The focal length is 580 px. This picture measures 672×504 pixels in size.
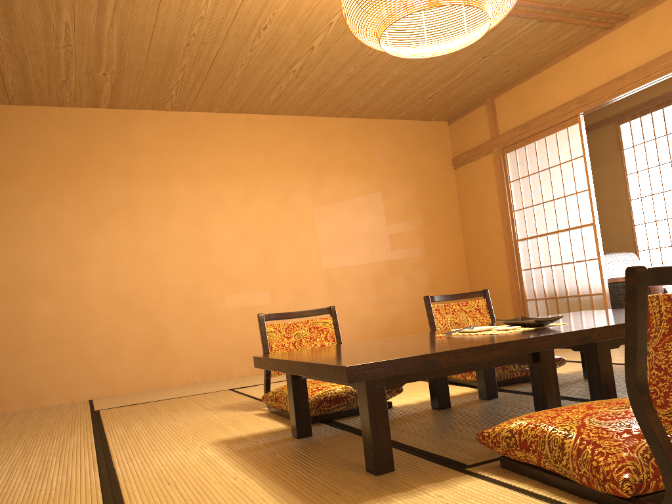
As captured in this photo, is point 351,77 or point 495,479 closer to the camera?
point 495,479

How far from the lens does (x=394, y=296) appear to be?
6.08 metres

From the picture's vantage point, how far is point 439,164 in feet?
21.4

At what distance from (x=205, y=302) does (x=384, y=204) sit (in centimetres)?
214

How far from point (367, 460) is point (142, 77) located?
3.81m

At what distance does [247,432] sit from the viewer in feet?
8.85

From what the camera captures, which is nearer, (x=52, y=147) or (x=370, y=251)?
(x=52, y=147)

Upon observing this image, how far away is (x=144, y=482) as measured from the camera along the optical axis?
6.62 feet

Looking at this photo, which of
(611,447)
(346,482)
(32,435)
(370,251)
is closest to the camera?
(611,447)

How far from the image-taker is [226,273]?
5400 millimetres

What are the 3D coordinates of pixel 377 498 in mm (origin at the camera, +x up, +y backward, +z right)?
(-640, -1585, 114)

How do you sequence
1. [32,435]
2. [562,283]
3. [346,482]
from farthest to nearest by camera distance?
[562,283]
[32,435]
[346,482]

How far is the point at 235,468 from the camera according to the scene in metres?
2.08

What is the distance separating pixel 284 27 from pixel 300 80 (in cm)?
96

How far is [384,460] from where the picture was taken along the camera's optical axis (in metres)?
1.81

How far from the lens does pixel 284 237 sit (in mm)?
5671

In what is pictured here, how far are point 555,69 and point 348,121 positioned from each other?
6.78ft

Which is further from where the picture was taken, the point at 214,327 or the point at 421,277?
the point at 421,277

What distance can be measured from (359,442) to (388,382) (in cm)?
50

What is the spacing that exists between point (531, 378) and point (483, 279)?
4.18m

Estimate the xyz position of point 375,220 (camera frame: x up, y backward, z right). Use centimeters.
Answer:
(45, -609, 41)

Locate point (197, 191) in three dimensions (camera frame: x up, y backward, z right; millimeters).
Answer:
(663, -5379, -1283)

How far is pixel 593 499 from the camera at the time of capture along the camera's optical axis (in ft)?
4.54
